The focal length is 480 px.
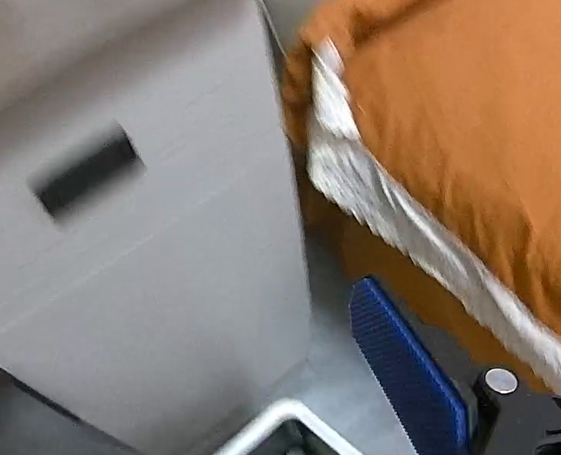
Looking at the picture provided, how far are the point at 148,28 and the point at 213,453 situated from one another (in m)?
0.777

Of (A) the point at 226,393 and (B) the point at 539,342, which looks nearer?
(B) the point at 539,342

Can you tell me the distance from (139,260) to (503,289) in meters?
0.381

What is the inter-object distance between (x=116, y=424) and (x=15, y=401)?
0.505 meters

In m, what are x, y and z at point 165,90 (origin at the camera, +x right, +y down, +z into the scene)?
(-0.074, -0.090, 0.295)

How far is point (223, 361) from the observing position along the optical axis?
24.32 inches

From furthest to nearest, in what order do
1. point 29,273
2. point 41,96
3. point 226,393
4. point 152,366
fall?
point 226,393 → point 152,366 → point 29,273 → point 41,96

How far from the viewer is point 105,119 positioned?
278 millimetres

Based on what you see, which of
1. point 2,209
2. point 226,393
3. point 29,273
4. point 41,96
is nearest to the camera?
point 41,96

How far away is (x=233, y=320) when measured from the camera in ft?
1.826

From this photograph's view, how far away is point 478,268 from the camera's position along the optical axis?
0.496 metres

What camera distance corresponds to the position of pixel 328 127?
56.3 cm

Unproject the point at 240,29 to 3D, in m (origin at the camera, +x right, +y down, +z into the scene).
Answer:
(-0.024, -0.136, 0.306)

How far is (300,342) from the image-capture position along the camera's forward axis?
0.759 m

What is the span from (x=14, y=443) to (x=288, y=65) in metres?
0.914

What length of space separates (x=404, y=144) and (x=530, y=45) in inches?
9.99

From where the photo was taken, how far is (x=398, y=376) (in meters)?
0.098

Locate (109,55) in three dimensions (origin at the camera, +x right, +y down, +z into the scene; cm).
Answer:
(-9.8, -10.1, 25.0)

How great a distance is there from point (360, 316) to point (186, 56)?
230 mm

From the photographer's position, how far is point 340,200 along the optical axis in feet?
2.002

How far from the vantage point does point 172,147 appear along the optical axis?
33.1 centimetres

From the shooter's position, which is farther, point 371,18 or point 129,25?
point 371,18

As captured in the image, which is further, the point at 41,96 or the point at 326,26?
the point at 326,26
